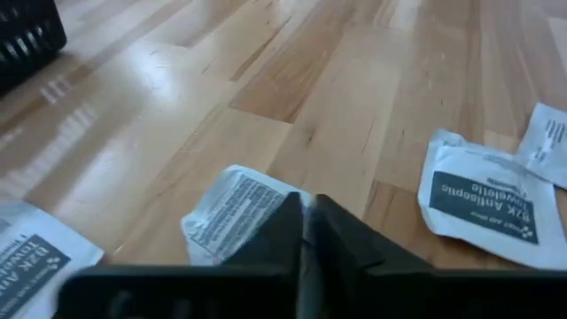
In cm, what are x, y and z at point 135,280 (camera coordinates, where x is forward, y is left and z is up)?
(3.4, 1.8, -1.4)

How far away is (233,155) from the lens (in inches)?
5.99

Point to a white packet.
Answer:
(232, 213)

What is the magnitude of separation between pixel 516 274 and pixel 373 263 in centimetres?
2.7

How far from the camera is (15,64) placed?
0.17 m

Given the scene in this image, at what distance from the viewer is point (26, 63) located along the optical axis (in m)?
0.18

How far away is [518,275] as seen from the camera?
36 millimetres

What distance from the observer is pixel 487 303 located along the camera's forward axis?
0.120ft

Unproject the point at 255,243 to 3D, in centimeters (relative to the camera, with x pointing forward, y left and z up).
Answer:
(6.9, 0.7, -1.9)

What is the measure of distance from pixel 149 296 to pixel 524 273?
0.157 feet

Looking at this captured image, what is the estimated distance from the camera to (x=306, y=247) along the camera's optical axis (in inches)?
3.73

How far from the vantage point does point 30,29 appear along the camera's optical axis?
6.71 inches

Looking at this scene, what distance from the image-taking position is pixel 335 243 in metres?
0.08

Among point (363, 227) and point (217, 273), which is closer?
point (217, 273)

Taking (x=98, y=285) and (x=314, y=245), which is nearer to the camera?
(x=98, y=285)

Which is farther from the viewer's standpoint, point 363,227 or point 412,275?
point 363,227

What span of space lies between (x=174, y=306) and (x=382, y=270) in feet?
0.13
